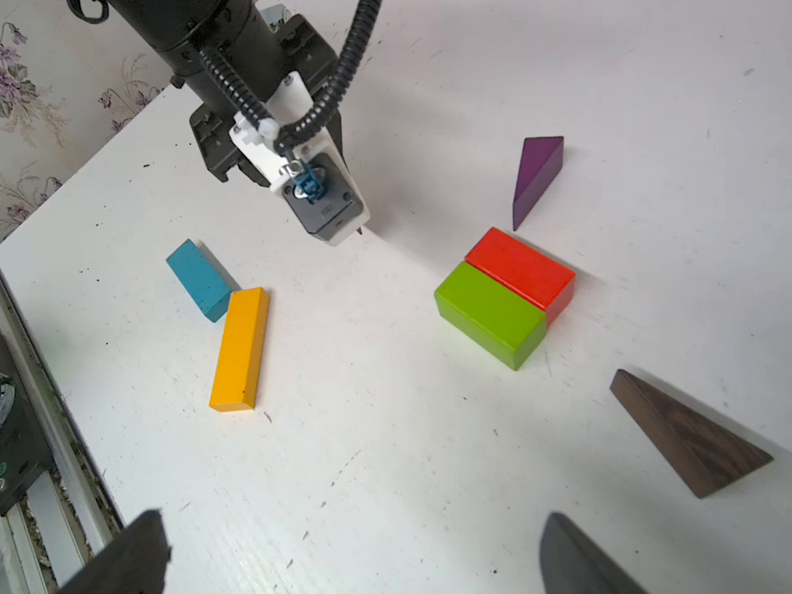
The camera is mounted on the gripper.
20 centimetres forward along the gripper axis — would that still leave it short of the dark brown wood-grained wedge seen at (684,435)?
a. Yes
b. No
b

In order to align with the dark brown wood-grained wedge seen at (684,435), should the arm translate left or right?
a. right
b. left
a

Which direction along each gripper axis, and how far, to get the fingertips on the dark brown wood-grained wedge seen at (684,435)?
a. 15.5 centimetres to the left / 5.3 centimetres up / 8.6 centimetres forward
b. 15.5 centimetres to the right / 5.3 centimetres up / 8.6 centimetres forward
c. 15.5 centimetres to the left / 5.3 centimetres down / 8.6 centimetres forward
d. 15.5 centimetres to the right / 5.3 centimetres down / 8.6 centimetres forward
d

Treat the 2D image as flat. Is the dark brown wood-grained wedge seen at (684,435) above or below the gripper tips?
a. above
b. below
a

